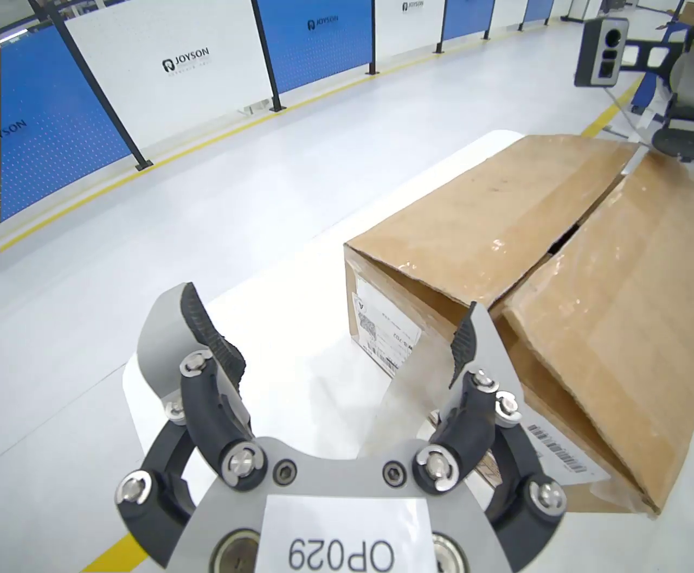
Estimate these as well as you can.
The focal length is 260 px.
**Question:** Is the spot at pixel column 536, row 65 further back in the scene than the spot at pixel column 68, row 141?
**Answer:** yes

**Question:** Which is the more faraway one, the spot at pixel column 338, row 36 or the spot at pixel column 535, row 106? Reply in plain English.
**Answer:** Out of the spot at pixel column 338, row 36 and the spot at pixel column 535, row 106, the one further from the camera is the spot at pixel column 338, row 36.

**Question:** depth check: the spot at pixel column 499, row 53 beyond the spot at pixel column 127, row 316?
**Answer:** yes

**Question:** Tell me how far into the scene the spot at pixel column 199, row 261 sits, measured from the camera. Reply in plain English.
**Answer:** From the lens, the spot at pixel column 199, row 261 is about 1.42 m away.

